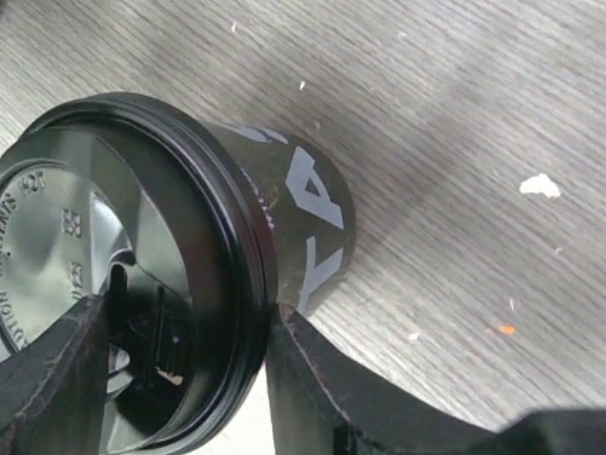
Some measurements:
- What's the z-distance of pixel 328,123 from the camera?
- 21.8 centimeters
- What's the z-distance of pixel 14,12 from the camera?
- 26.4 centimeters
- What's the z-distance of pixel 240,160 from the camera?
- 15.4 centimeters
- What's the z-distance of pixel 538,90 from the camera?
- 19.4 centimeters
